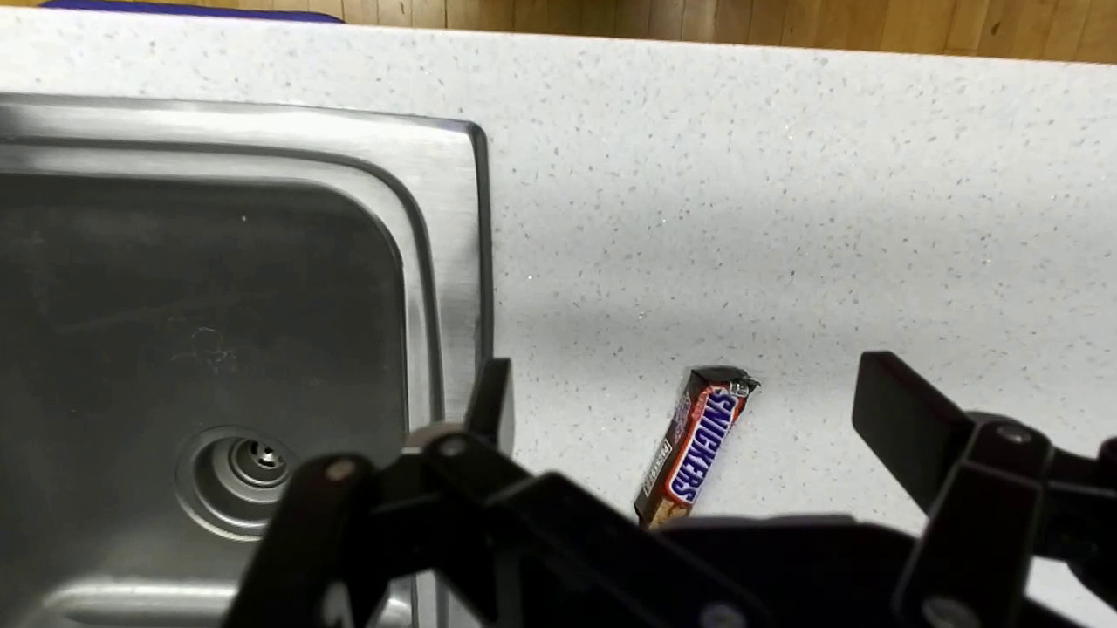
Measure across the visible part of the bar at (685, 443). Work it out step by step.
Physical span ≈ 3.1 cm
Edges: (666, 433), (715, 459)
Span in pixels = √((715 − 666)² + (459 − 433)²) = 55 px
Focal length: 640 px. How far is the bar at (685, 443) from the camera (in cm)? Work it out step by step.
Distance from the camera = focal length × physical span ÷ span in pixels = 640 × 3.1 ÷ 55 = 36.1 cm
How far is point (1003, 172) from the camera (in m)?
0.335
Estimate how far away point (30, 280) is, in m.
0.482
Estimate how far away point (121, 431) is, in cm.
53.0
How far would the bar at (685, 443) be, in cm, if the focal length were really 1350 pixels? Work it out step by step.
Distance from the camera = focal length × physical span ÷ span in pixels = 1350 × 3.1 ÷ 55 = 76.1 cm
